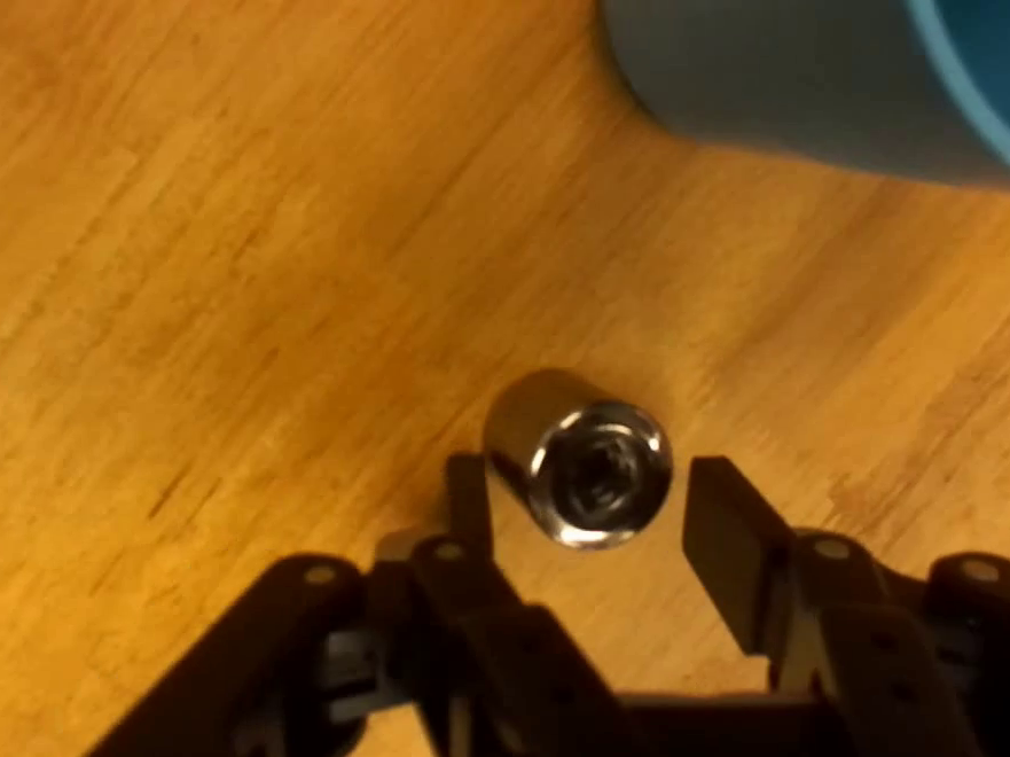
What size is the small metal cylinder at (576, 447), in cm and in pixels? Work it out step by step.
Real size ≈ 3.6 cm
Endpoints: (521, 379), (642, 528)
Apparent size = √((642 − 521)² + (528 − 379)²) = 192 px
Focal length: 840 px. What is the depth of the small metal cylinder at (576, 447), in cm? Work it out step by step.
Depth = focal length × real size / apparent size = 840 × 3.6 / 192 = 15.8 cm
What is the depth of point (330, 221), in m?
0.147
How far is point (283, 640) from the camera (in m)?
0.102
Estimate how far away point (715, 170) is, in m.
0.161
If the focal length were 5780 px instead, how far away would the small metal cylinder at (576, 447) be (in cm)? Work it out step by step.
Depth = focal length × real size / apparent size = 5780 × 3.6 / 192 = 108.4 cm
